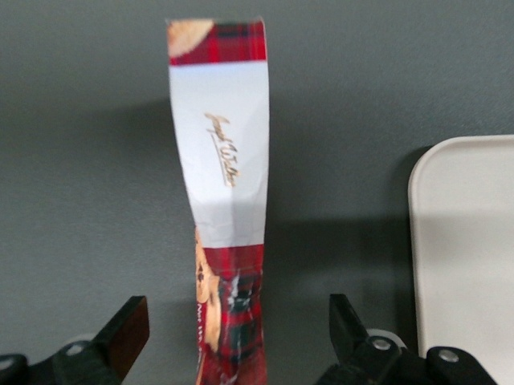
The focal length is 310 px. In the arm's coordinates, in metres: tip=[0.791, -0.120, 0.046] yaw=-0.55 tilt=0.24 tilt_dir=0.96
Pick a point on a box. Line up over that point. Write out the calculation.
Box: pixel (220, 200)
Where the gripper would land: (236, 296)
Error right in the image ≈ -0.001 m
Error up in the image ≈ 0.046 m
Image right, in the arm's axes = (cos(yaw), sin(yaw)) = (cos(-0.55), sin(-0.55)) = (0.853, -0.523)
Image up, in the arm's axes = (-sin(yaw), cos(yaw)) = (0.523, 0.853)
Move = error right × image right + error up × image up = -0.001 × (0.853, -0.523) + 0.046 × (0.523, 0.853) = (0.023, 0.040) m
Target = tip + move = (0.791, -0.120) + (0.023, 0.040) = (0.814, -0.080) m
Distance to move = √(0.023² + 0.040²) = 0.046 m
Lined up already (within 0.02 m)? 0.046 ≥ 0.02, so no
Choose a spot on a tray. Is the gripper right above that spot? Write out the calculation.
Tray: pixel (466, 241)
Where the gripper would land: (236, 296)
Error right in the image ≈ 0.147 m
Error up in the image ≈ 0.024 m
Image right, in the arm's axes = (cos(yaw), sin(yaw)) = (cos(-0.55), sin(-0.55)) = (0.853, -0.523)
Image up, in the arm's axes = (-sin(yaw), cos(yaw)) = (0.523, 0.853)
Move = error right × image right + error up × image up = 0.147 × (0.853, -0.523) + 0.024 × (0.523, 0.853) = (0.138, -0.056) m
Target = tip + move = (0.791, -0.120) + (0.138, -0.056) = (0.929, -0.176) m
Distance to move = √(0.138² + (-0.056)²) = 0.149 m
Lined up (within 0.02 m)? 0.149 ≥ 0.02, so no
